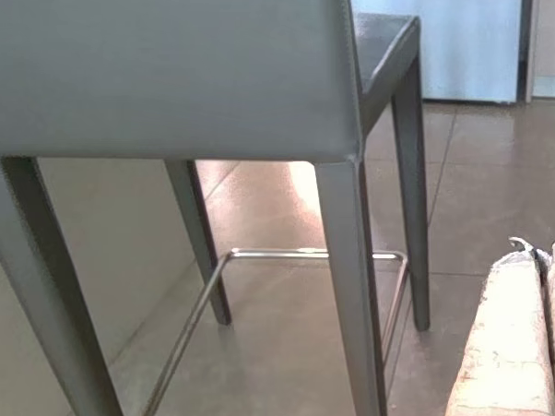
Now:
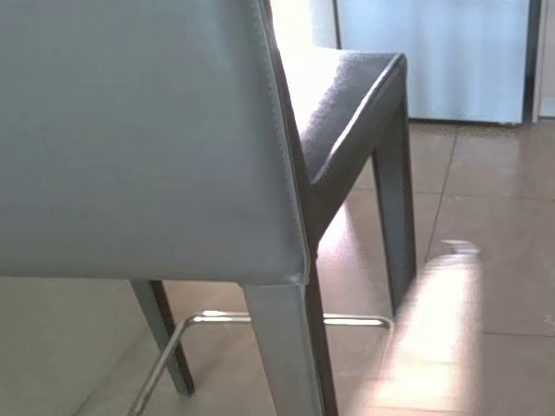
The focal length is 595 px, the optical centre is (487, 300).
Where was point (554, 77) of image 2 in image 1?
[546, 58]
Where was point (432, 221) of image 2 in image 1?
[436, 186]
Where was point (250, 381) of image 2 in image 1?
[279, 313]
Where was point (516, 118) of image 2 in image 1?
[511, 97]
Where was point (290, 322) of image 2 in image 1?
[346, 192]
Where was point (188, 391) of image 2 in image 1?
[226, 321]
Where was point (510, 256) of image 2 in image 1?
[506, 215]
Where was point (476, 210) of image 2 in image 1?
[475, 177]
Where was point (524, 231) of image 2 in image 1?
[518, 195]
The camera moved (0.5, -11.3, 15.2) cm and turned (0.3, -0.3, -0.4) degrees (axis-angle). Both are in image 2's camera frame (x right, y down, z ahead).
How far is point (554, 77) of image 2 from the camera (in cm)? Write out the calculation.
In image 1: (546, 58)
Lens distortion: small
Corrected for the turn = (546, 58) rotated by (-0.3, 0.3, 0.4) degrees = (551, 62)
Parallax in y = 62 − 77 = -15 px
Pixels from centre = 62 − 300 = -238 px
Depth = (focal length × move down − pixels from centre × move ahead) / parallax = (595 × (-11.3) − (-238) × 15.2) / (-15) = (-6723.5 − (-3617.6)) / (-15) = -3105.9 / (-15) = 207.1 cm
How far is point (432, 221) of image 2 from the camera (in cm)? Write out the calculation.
In image 1: (436, 186)
Lens distortion: small
Corrected for the turn = (436, 186) rotated by (-0.3, 0.3, 0.4) degrees = (440, 189)
Parallax in y = 189 − 221 = -32 px
Pixels from centre = 189 − 300 = -111 px
Depth = (focal length × move down − pixels from centre × move ahead) / parallax = (595 × (-11.3) − (-111) × 15.2) / (-32) = (-6723.5 − (-1687.2)) / (-32) = -5036.3 / (-32) = 157.4 cm
